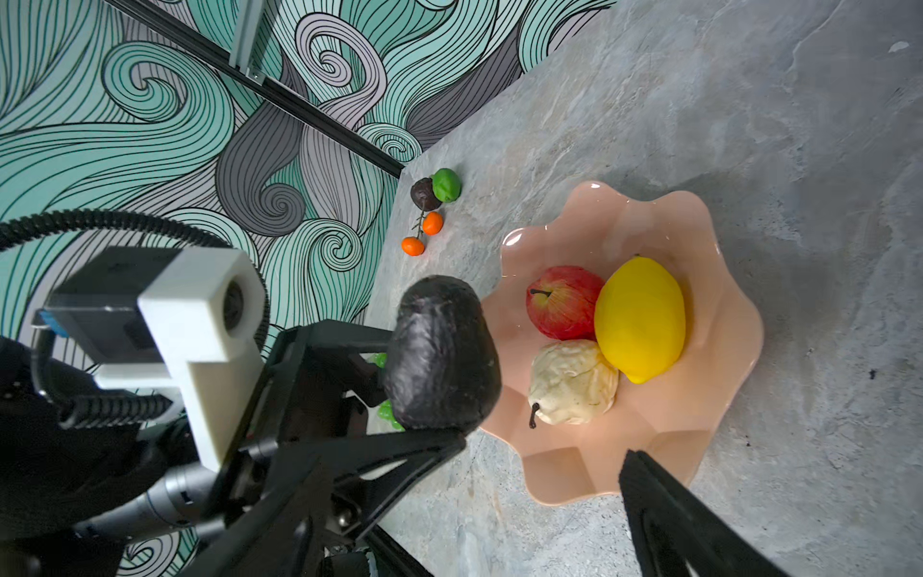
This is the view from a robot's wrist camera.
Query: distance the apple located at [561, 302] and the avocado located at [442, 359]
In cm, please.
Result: 16.5 cm
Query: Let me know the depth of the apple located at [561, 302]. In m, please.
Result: 0.274 m
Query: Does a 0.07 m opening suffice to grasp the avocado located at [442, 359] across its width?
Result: yes
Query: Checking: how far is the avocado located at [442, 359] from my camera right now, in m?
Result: 0.134 m
